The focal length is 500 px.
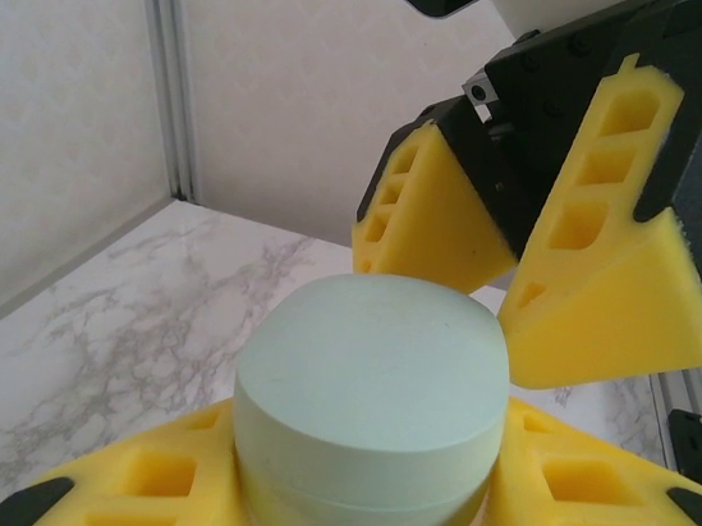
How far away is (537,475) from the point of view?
2.35 inches

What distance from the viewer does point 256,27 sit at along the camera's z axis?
0.686 metres

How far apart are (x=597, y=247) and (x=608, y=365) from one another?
0.023m

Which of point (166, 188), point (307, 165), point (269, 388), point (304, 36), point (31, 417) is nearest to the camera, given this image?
point (269, 388)

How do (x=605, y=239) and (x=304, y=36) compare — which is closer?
(x=605, y=239)

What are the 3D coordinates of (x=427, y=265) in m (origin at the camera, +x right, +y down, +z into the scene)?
(0.023, 0.001, 0.150)

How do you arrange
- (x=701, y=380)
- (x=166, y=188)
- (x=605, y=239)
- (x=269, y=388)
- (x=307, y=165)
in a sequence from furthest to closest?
(x=166, y=188)
(x=307, y=165)
(x=701, y=380)
(x=605, y=239)
(x=269, y=388)

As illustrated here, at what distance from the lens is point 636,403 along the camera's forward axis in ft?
1.743

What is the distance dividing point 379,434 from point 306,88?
0.706 meters

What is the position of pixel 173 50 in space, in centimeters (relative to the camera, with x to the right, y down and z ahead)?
(-25.4, -30.4, 72.5)

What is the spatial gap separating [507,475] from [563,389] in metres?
0.536

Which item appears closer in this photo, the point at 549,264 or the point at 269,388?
the point at 269,388

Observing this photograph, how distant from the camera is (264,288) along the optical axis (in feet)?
2.097

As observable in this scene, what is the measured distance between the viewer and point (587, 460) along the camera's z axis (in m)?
0.064

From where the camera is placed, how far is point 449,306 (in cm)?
8.1

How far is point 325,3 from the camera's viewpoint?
2.095 ft

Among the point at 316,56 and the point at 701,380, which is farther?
the point at 316,56

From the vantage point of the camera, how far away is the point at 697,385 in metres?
0.562

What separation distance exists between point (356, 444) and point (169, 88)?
79.8 cm

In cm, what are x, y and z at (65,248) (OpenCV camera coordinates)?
(-37.7, -1.8, 66.6)

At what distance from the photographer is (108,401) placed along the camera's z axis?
1.556ft

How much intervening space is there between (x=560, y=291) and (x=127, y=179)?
76.1cm

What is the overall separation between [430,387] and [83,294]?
0.627 m
